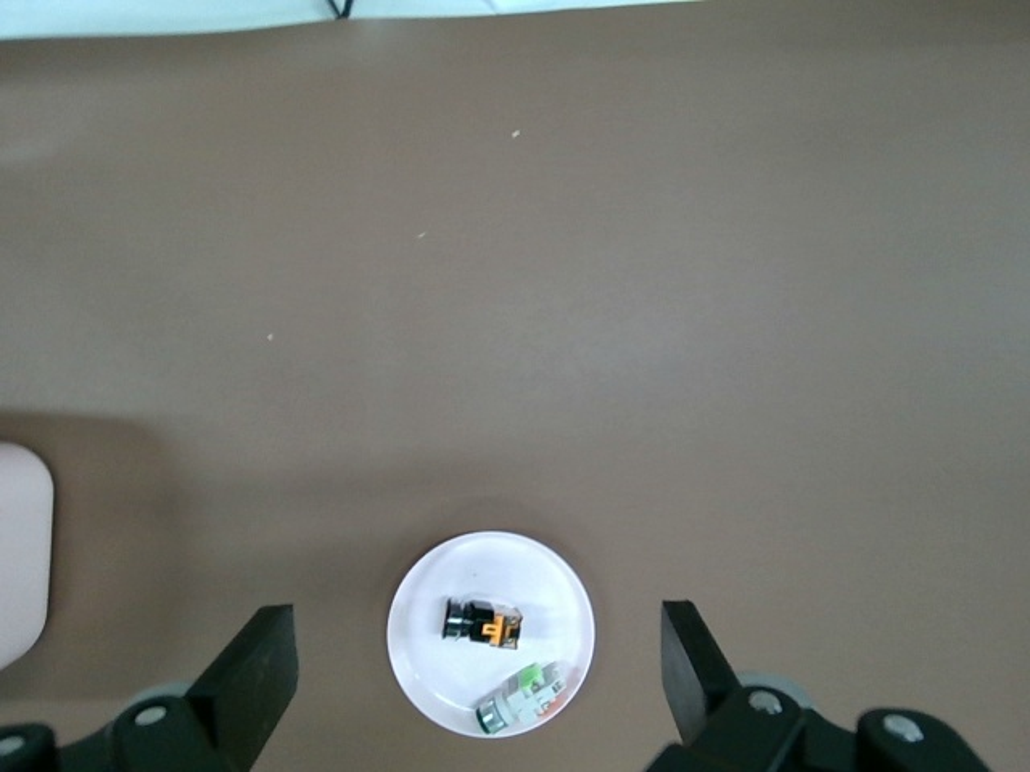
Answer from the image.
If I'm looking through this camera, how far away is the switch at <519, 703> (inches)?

The depth is 21.1 inches.

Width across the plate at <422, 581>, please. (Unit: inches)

Around 7.3 inches across.

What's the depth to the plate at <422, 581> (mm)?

563 millimetres or so.

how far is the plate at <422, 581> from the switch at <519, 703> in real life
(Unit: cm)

Roughly 13.4 centimetres.

